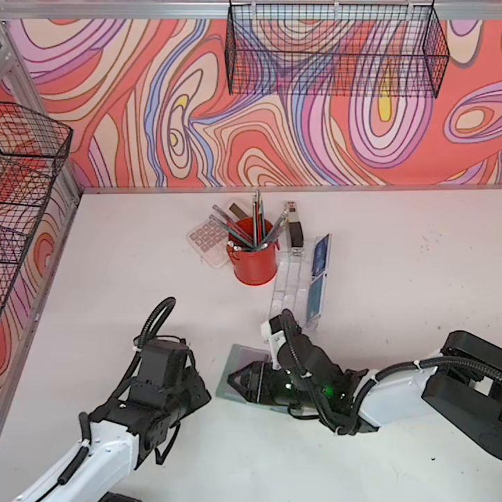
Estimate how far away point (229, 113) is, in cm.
112.7
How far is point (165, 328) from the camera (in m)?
0.779
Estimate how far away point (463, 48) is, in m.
1.015
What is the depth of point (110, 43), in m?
0.993
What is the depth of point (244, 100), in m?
1.108
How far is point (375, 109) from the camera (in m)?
1.131
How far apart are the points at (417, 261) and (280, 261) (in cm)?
30.0
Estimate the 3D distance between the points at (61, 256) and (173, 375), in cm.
57.3
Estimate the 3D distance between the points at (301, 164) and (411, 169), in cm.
27.4
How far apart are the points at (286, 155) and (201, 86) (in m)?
0.262
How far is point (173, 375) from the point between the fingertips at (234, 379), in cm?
21.3
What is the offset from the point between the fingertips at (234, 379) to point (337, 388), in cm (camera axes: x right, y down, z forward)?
17.1, -2.5, -13.9
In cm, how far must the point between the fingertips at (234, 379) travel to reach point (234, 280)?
24.1
